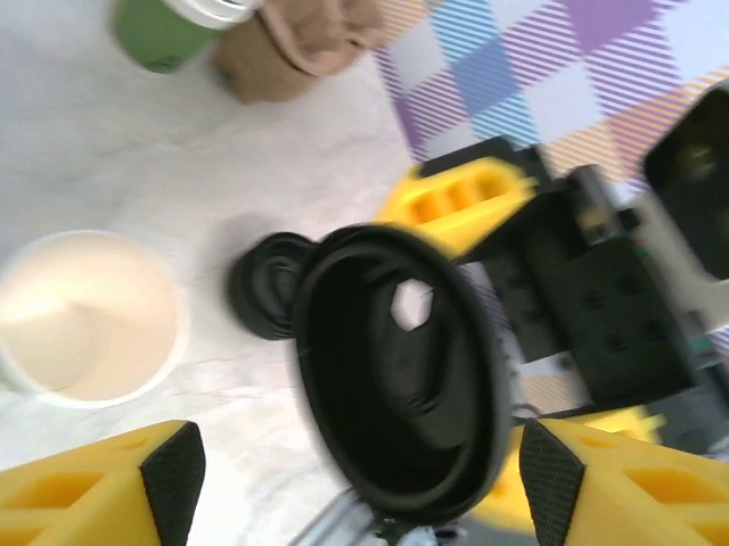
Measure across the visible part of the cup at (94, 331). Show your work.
Physical size ≈ 8.8 cm
Opposite edges: (94, 231), (94, 407)
Size in the image = 407 − 231 = 176 px
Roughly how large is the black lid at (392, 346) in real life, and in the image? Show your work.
Physical size ≈ 8.1 cm
Opposite edges: (344, 229), (462, 514)
Size in the image = √((462 − 344)² + (514 − 229)²) = 308 px
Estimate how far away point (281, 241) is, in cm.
38.6
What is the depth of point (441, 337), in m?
0.124
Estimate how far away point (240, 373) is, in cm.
39.0
